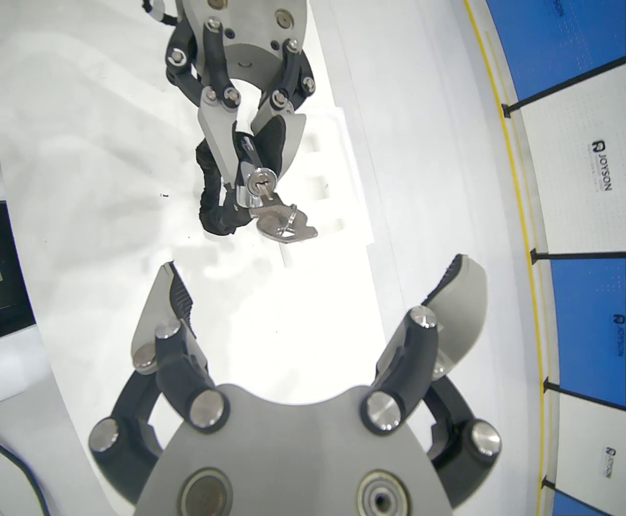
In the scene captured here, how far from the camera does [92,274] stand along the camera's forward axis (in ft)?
1.11

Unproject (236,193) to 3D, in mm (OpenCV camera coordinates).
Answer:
(-43, -36, 146)

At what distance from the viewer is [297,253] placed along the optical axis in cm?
44.6

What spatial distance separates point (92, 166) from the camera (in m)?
0.34

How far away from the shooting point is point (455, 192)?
67.83 inches

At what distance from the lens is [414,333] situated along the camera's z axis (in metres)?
0.08

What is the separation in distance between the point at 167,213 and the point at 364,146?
49.66 inches

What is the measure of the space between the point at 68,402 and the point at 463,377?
214.3cm

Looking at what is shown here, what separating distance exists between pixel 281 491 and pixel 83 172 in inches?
18.62

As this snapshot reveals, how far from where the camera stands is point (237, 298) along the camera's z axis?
42.9 cm

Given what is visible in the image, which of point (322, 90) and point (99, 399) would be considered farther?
point (322, 90)

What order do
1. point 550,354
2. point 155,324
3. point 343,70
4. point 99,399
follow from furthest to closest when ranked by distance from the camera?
1. point 550,354
2. point 343,70
3. point 99,399
4. point 155,324

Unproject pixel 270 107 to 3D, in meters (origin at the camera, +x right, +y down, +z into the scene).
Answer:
(-0.021, -0.089, 0.142)

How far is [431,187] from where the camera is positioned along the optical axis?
159.9 cm

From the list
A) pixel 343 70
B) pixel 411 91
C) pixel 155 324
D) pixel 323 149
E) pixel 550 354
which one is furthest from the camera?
pixel 550 354

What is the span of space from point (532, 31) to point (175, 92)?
3442mm

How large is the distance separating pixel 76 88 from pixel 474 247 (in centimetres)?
225.4

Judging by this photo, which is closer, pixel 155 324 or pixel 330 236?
pixel 155 324

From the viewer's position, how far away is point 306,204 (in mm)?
464

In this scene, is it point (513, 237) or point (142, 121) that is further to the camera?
point (513, 237)

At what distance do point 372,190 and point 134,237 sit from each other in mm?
1254

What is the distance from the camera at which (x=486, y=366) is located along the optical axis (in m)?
1.77

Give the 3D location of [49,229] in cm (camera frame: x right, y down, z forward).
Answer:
(-37.1, -3.1, 31.7)
